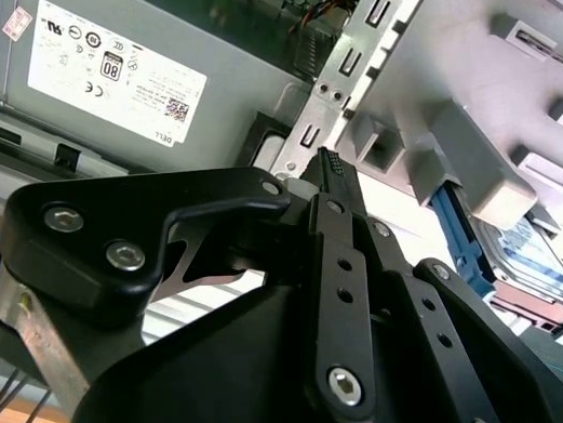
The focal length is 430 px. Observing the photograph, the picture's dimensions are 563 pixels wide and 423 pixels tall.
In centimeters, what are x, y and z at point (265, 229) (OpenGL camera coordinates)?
(-0.4, -0.5, -11.1)

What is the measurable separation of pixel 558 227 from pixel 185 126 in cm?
33.2

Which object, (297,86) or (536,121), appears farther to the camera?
(536,121)

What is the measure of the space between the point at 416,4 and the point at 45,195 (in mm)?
313

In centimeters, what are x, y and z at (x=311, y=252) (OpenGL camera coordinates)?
(0.7, -0.9, -9.5)

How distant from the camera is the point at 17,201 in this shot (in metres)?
0.08

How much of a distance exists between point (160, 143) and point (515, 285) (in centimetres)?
22.3

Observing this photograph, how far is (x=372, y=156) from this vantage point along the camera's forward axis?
1.149 feet

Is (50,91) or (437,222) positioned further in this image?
(437,222)

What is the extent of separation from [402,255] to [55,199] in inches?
3.29

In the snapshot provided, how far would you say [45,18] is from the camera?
189 mm

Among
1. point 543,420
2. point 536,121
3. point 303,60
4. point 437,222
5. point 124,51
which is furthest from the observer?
point 437,222

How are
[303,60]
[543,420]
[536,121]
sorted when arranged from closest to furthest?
[543,420]
[303,60]
[536,121]

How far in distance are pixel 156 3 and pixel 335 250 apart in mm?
151

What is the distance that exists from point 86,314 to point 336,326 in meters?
0.04

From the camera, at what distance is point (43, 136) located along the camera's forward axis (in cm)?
21.2

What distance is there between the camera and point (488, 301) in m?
0.26

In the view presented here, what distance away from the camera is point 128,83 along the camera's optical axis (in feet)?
0.66

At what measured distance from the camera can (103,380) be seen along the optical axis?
0.194 ft

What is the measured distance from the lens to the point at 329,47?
27.0cm

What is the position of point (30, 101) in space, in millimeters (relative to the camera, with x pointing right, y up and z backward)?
(-122, 54, -210)

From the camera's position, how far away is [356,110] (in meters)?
0.36

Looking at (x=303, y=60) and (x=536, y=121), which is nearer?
(x=303, y=60)
